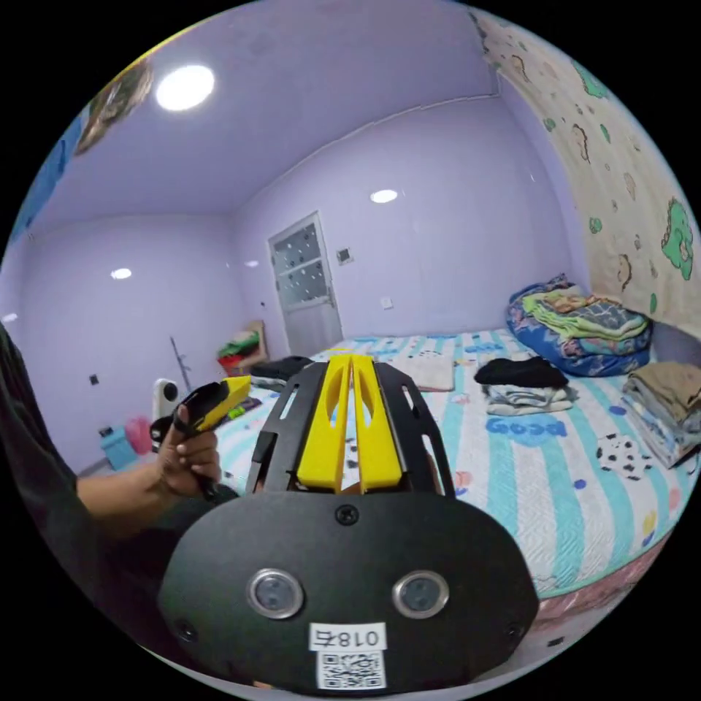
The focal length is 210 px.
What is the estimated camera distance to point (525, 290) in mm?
1179

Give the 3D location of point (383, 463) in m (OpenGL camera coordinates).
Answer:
(0.012, -0.035, -0.064)

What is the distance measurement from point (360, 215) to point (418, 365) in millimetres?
1536

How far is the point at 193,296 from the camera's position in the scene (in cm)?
236.8

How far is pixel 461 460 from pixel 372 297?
1704mm

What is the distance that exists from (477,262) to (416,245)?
525 millimetres

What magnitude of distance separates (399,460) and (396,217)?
77.73 inches

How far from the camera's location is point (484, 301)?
4.666 feet

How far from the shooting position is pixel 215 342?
8.776 ft

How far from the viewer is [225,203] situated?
86.71 inches

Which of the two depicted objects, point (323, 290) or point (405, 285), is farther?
point (323, 290)

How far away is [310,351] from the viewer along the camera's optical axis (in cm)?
258.2

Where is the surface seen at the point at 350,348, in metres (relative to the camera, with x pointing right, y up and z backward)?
(0.013, 0.080, -1.751)

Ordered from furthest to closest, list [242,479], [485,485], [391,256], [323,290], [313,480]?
[323,290]
[391,256]
[242,479]
[485,485]
[313,480]

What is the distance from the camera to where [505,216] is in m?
1.11

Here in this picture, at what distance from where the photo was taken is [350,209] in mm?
1711

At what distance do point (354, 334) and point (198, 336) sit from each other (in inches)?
86.28

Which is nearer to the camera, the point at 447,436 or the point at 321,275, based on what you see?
the point at 447,436

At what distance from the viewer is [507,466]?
35.0cm

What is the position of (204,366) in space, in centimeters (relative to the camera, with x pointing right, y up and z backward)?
(-204.7, -11.4, -252.9)

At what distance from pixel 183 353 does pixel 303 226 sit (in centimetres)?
224.6

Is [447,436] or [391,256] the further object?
[391,256]

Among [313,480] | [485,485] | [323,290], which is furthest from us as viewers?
[323,290]
